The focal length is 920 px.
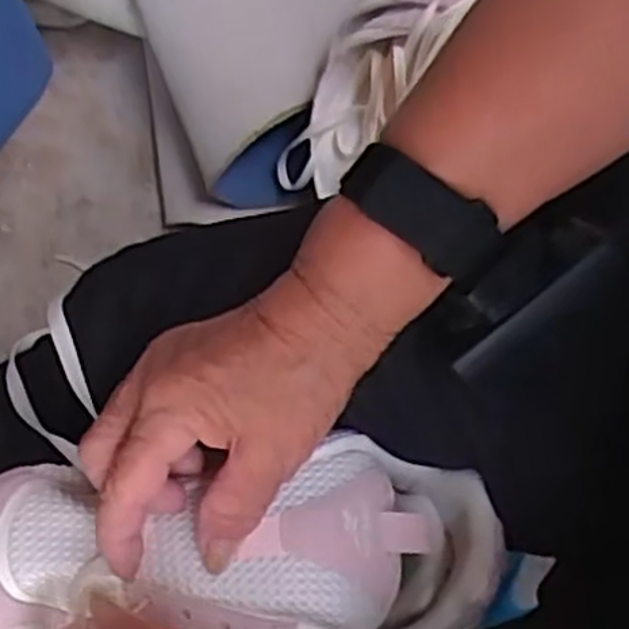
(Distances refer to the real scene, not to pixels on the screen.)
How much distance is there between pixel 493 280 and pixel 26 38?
1.682ft

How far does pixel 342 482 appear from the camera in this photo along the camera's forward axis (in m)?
0.370

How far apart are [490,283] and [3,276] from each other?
58.3 centimetres

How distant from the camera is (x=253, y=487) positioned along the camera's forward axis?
327mm

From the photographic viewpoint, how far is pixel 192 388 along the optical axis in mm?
315

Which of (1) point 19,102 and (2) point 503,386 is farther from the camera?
(1) point 19,102

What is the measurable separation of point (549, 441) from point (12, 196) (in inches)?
24.64

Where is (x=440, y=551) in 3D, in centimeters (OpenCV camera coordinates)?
(5.5, 10.4, 40.6)

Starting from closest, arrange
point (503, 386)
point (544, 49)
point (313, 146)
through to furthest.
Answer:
point (544, 49), point (503, 386), point (313, 146)

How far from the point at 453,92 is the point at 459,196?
0.035 metres

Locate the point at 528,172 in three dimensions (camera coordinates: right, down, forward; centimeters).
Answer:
(7.1, -4.7, 32.0)

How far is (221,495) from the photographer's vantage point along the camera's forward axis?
0.332m

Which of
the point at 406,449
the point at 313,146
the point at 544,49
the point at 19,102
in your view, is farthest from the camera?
the point at 313,146

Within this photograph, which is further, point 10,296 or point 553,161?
point 10,296

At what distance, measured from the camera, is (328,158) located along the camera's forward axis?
31.91 inches

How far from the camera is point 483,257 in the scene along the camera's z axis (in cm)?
32.5

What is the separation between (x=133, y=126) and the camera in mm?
865

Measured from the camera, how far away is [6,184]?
0.841 meters

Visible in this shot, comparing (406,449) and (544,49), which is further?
(406,449)

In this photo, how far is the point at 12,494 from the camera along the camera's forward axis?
358mm

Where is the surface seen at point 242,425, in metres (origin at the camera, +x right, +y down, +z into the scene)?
(-0.025, 0.039, 0.321)

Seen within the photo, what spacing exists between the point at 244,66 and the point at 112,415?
96.6 cm
